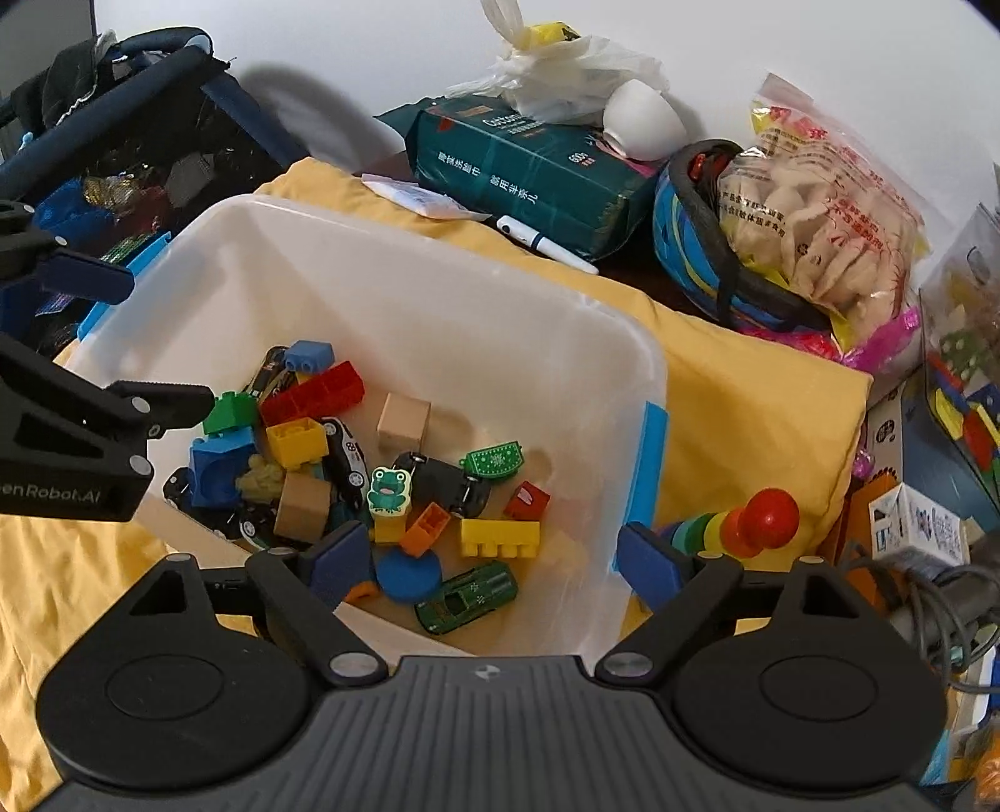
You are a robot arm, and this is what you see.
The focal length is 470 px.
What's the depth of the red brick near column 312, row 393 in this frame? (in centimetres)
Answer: Roughly 28.9 centimetres.
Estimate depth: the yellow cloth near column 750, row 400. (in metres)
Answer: Roughly 0.308 metres.
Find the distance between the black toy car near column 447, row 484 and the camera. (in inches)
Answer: Roughly 11.0 inches.
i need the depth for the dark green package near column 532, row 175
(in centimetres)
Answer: Roughly 41.0 centimetres.
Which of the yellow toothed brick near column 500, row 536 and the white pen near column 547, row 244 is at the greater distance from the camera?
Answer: The white pen.
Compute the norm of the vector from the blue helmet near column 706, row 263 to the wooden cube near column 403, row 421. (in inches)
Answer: Roughly 11.5 inches.
